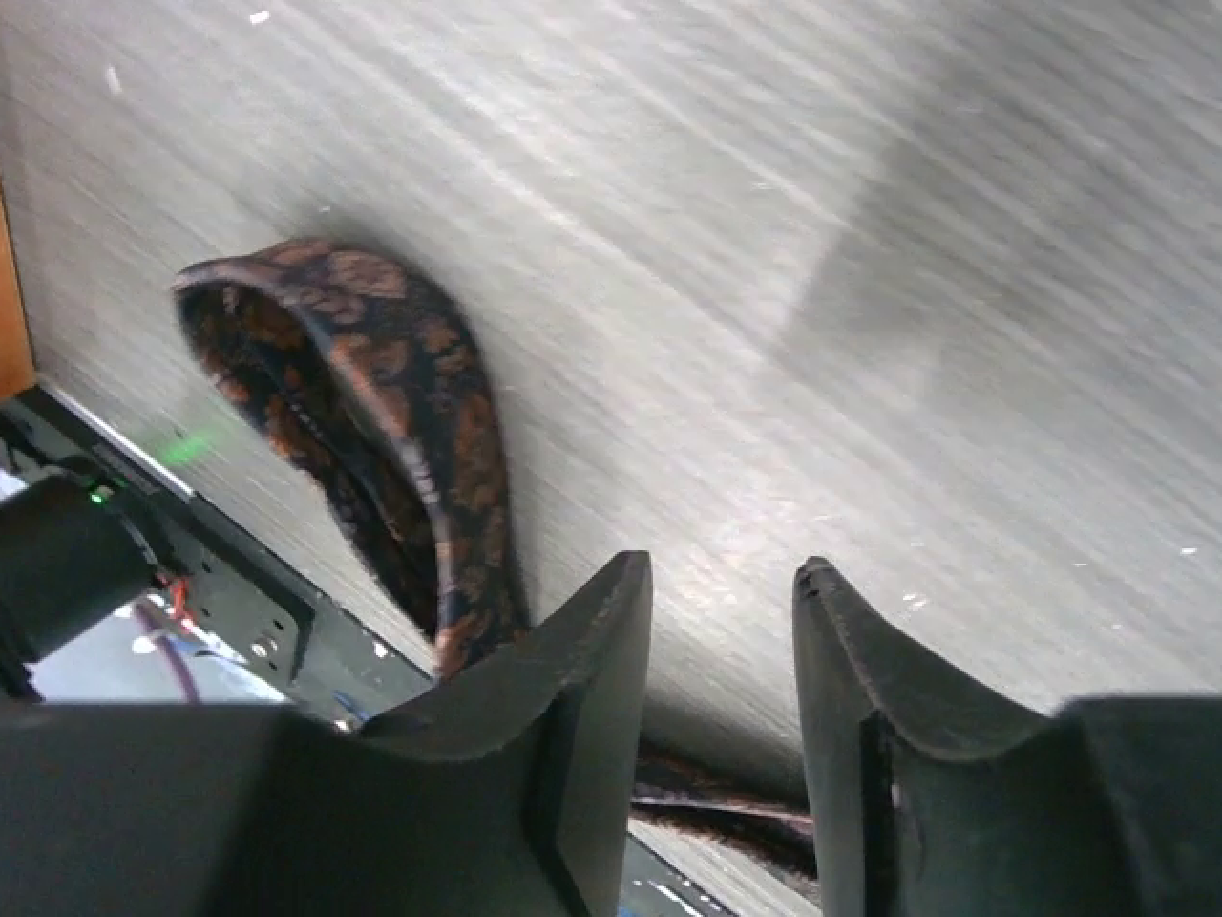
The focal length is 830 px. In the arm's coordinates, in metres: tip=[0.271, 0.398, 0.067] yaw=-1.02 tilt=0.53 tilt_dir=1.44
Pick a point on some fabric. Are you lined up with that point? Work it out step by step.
Fabric: pixel (335, 348)
Where the gripper would land: (814, 439)
Gap right in the picture ≈ -0.105 m
Gap up in the picture ≈ 0.018 m
Picture right, in the arm's axes = (cos(yaw), sin(yaw)) = (cos(-1.02), sin(-1.02)) = (0.523, -0.852)
Picture up, in the arm's axes = (-sin(yaw), cos(yaw)) = (0.852, 0.523)
Move = gap right × picture right + gap up × picture up = -0.105 × (0.523, -0.852) + 0.018 × (0.852, 0.523) = (-0.040, 0.099) m
New position = tip + move = (0.271, 0.398) + (-0.040, 0.099) = (0.231, 0.497) m
Distance to move = √((-0.040)² + 0.099²) = 0.107 m
Lined up (within 0.02 m)? 0.107 ≥ 0.02, so no
